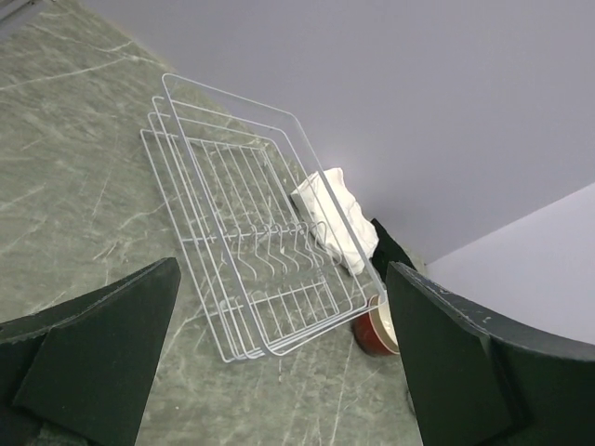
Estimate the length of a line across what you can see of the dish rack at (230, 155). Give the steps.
Physical size ≈ 55.4 cm
Edge pixels: (175, 75), (309, 339)
Size in pixels = √((309 - 175)² + (339 - 75)²) = 296 px
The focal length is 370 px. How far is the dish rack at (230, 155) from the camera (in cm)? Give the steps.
Depth = focal length · physical size / size in pixels = 370 · 55.4 / 296 = 69.2 cm
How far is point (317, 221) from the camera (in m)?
0.76
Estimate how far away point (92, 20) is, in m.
0.62
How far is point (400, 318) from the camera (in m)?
0.13
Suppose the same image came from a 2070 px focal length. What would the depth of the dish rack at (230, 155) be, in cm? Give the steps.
Depth = focal length · physical size / size in pixels = 2070 · 55.4 / 296 = 387.4 cm
